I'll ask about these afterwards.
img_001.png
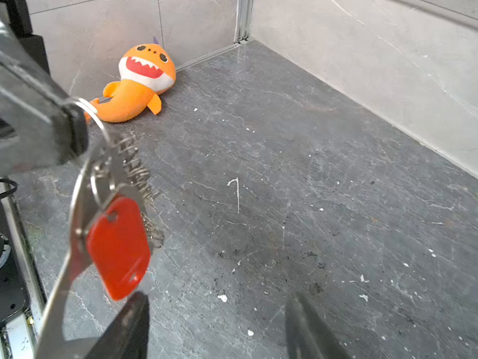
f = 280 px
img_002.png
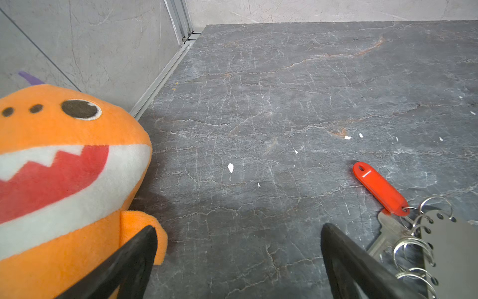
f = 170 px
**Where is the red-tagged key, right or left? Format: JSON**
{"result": "right"}

